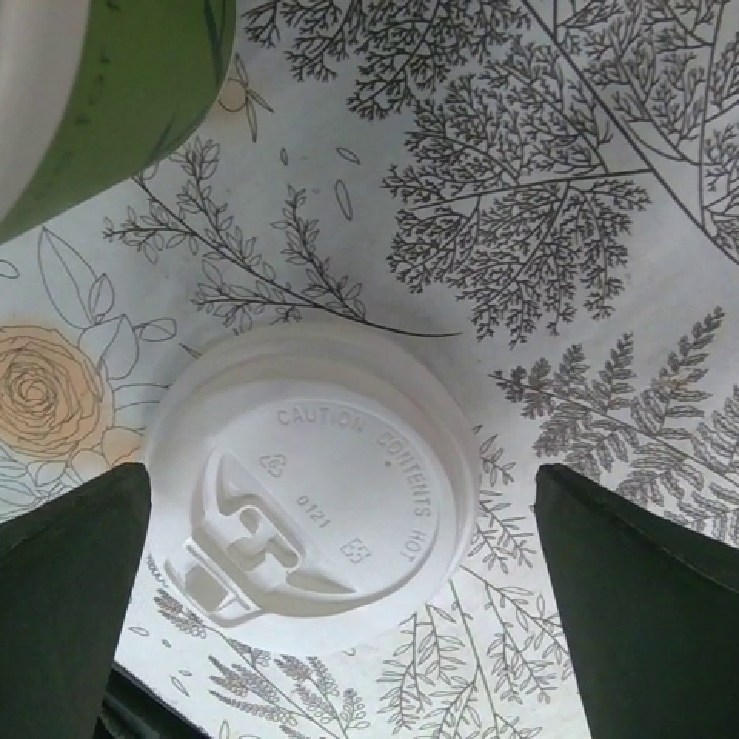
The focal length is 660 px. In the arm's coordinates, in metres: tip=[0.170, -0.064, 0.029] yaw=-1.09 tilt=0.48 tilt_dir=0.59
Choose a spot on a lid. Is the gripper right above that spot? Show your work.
Lid: at (313, 458)
Where the gripper would land: (343, 442)
Offset right in the image ≈ -0.007 m
Offset up in the image ≈ -0.004 m
Image right, in the arm's axes = (cos(yaw), sin(yaw)) = (cos(-1.09), sin(-1.09)) = (0.462, -0.887)
Image up, in the arm's axes = (-sin(yaw), cos(yaw)) = (0.887, 0.462)
Move = offset right × image right + offset up × image up = -0.007 × (0.462, -0.887) + (-0.004) × (0.887, 0.462) = (-0.007, 0.004) m
New position = tip + move = (0.170, -0.064) + (-0.007, 0.004) = (0.163, -0.060) m
Distance to move = √((-0.007)² + 0.004²) = 0.008 m
Lined up (within 0.02 m)? 0.008 < 0.02, so yes
